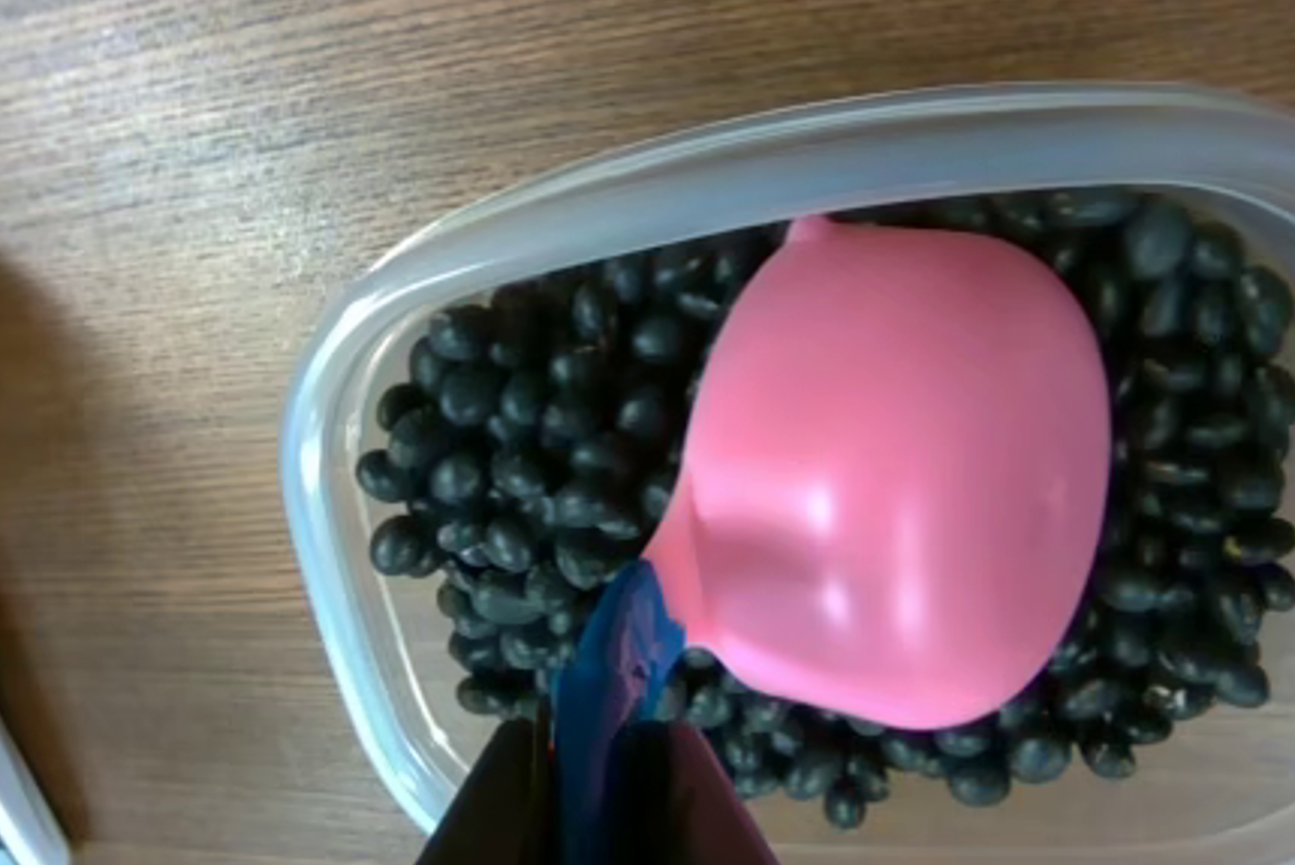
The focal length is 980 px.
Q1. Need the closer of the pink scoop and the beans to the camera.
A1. the pink scoop

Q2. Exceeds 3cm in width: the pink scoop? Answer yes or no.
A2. yes

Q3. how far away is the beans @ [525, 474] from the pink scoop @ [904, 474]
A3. 5.6cm

